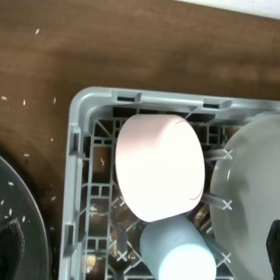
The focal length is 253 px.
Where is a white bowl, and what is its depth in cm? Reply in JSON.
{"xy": [159, 168], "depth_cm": 23.0}
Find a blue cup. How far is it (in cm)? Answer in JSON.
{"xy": [179, 252], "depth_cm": 23.4}
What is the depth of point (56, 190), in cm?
33.6
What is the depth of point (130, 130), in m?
0.247
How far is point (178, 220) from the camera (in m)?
0.294
